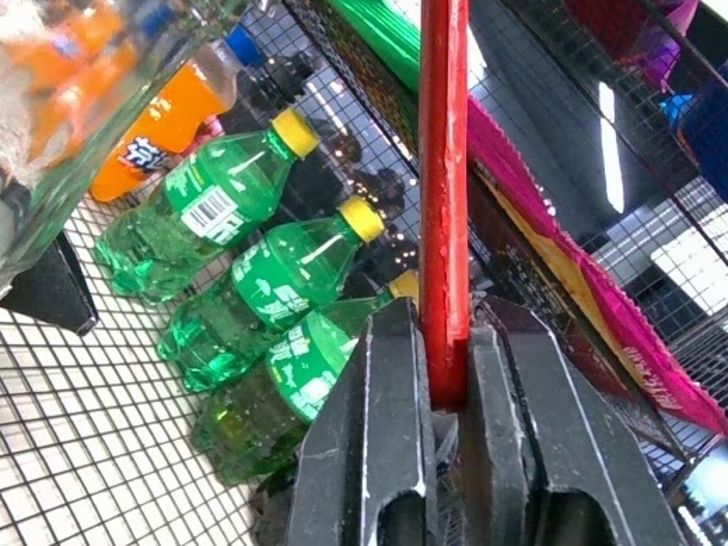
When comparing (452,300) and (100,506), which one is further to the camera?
(100,506)

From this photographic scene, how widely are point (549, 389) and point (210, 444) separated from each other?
0.28m

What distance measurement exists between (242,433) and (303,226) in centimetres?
12.7

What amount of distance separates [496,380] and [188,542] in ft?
0.80

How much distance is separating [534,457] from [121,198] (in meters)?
0.41

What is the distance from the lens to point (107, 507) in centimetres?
23.7

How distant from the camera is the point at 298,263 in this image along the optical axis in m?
0.33

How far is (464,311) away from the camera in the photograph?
0.08 metres

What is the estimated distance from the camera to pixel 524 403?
70 mm

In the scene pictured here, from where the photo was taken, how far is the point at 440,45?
88 millimetres

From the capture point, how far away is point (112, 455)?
10.21 inches

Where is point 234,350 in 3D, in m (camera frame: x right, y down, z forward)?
(-0.079, 0.047, 0.343)

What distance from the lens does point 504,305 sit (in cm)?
9.0

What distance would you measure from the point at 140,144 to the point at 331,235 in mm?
152

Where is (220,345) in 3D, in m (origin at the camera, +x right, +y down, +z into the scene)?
(-0.087, 0.044, 0.344)

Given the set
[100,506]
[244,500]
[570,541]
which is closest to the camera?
[570,541]

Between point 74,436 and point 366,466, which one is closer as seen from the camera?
point 366,466

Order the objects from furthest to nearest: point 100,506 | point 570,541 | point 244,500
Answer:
point 244,500 → point 100,506 → point 570,541

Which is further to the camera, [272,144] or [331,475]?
[272,144]

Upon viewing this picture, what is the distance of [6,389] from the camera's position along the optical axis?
23.0cm

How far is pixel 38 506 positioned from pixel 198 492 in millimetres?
100

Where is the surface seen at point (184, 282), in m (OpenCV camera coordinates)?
(-0.115, 0.006, 0.361)

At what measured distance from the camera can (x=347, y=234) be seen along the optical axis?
1.117ft
